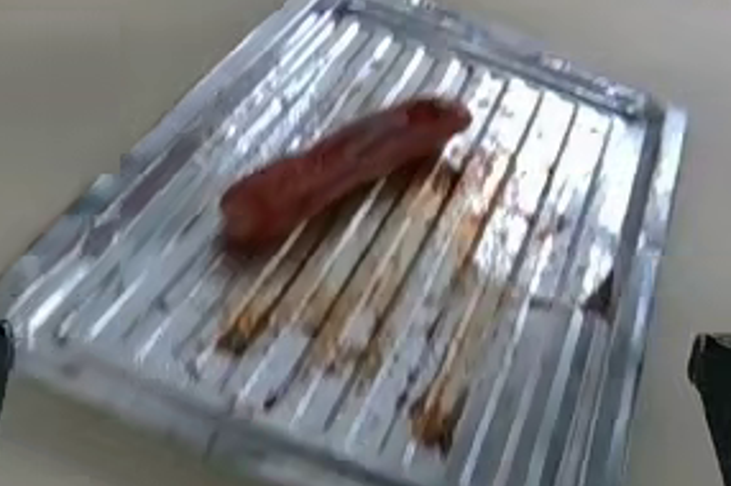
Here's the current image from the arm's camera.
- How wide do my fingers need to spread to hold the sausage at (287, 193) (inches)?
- About 0.7 in
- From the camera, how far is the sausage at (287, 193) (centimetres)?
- About 28.3 cm
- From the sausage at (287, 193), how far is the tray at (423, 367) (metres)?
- About 0.065 m
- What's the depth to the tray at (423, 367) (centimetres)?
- About 25.4 cm
